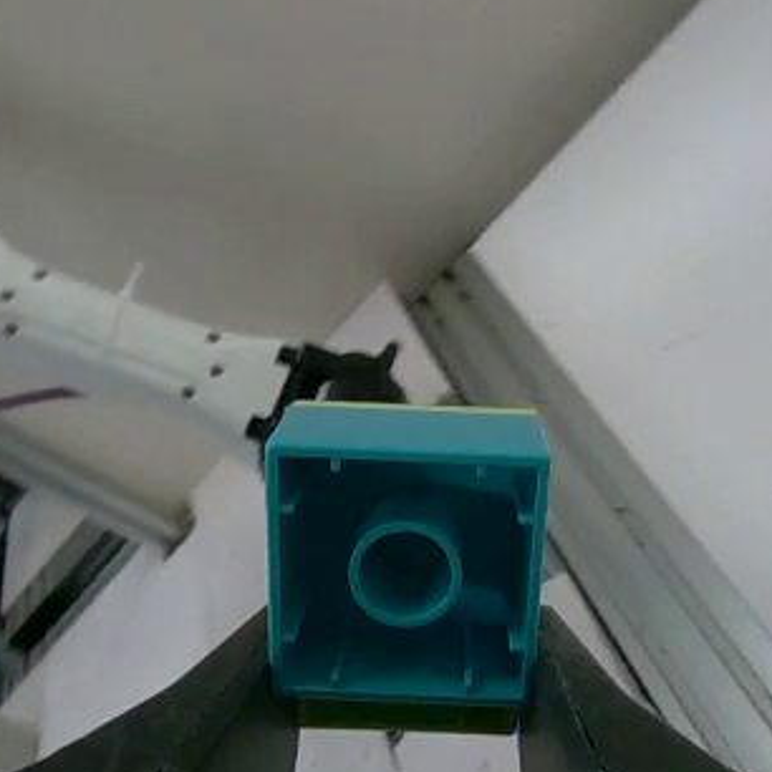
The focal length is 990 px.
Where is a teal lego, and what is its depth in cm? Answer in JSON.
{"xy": [407, 510], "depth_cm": 11.4}
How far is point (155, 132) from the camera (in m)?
0.73
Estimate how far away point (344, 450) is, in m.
0.11
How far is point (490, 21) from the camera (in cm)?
75.9
